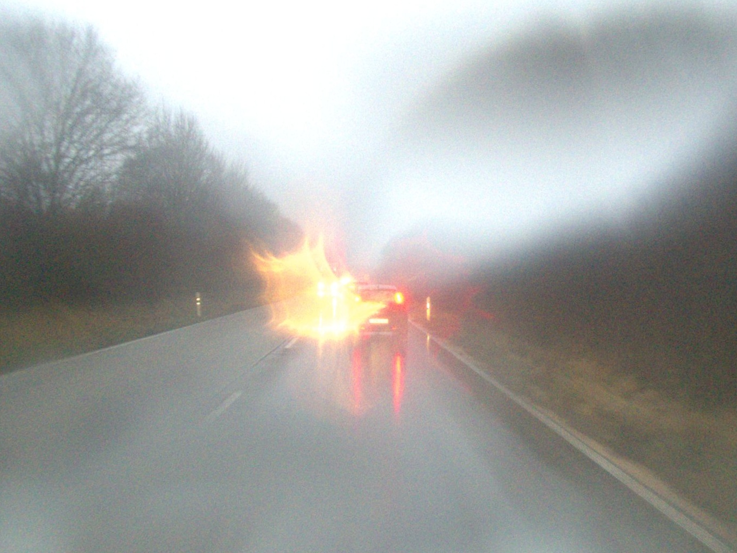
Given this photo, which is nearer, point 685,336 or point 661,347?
point 685,336

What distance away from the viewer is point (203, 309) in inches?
1357

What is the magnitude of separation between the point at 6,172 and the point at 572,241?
20179 millimetres

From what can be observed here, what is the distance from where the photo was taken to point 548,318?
3003 cm

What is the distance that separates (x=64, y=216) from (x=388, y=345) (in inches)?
505

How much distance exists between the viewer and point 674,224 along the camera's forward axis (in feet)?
71.0

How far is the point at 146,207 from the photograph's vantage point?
4046 centimetres

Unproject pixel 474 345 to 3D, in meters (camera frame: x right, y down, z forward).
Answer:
(2.52, 1.56, 20.56)

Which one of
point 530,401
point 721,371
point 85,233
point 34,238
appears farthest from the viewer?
point 85,233

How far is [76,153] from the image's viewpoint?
3404 centimetres

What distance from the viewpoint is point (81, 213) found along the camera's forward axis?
114 ft

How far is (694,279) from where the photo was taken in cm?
1866

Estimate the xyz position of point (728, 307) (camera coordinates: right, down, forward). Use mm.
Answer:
(6760, 550, 16192)

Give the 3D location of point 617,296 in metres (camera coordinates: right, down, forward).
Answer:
(6.67, 0.51, 23.19)

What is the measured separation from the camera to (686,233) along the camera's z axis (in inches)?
846

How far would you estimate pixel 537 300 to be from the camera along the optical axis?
1203 inches

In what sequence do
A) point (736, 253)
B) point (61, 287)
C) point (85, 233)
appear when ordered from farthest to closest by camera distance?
point (85, 233)
point (61, 287)
point (736, 253)

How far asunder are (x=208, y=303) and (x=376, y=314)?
13.2m

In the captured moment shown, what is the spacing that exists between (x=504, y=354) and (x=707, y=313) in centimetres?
397

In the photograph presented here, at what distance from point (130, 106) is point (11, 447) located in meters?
27.4

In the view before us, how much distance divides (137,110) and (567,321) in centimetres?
1884

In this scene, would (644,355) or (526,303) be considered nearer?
(644,355)

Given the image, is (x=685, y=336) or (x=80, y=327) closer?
(x=685, y=336)
